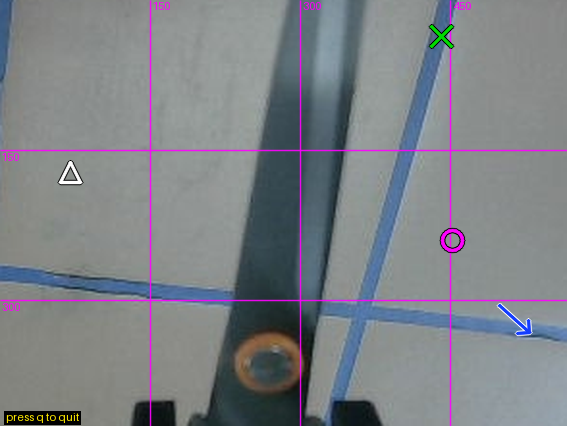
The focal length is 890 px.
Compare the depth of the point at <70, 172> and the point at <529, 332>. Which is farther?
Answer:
The point at <529, 332>
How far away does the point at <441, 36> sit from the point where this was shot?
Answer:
50.6 centimetres
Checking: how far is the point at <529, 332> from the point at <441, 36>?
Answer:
20.6 centimetres
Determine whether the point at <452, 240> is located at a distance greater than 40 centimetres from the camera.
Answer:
Yes
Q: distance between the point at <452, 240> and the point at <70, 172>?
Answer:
23.3 centimetres
